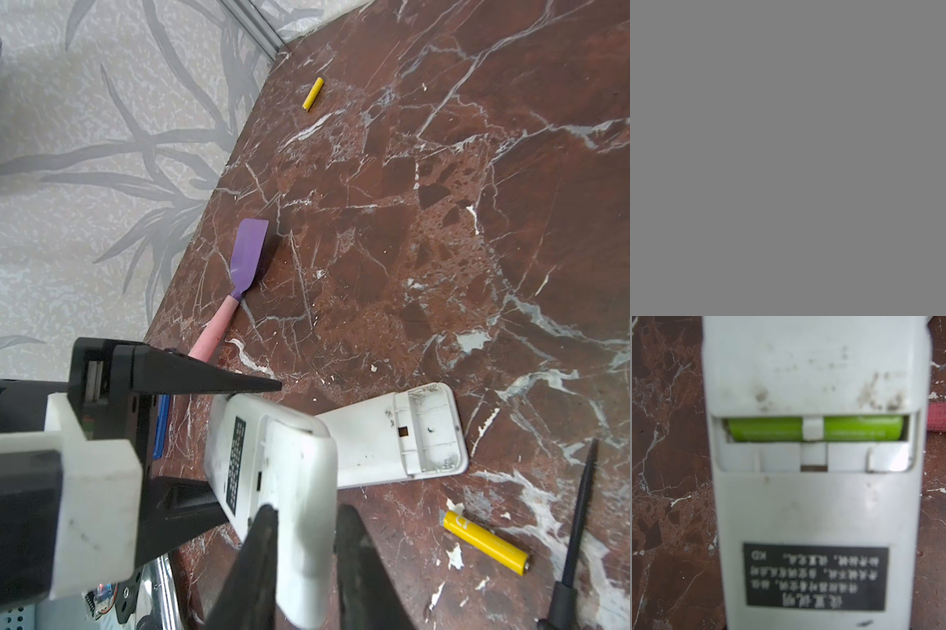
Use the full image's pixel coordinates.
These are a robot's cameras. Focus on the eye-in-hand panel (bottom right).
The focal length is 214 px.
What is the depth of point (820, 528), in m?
0.05
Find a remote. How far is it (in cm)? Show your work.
Location: (814, 508)
Endpoints: (714, 494), (921, 494)
Apparent span = 921 - 714 = 207 px
True span ≈ 5.1 cm
Distance from the camera = focal length · true span / apparent span = 214 · 5.1 / 207 = 5.3 cm
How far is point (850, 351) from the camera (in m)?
0.05
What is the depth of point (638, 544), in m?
0.24
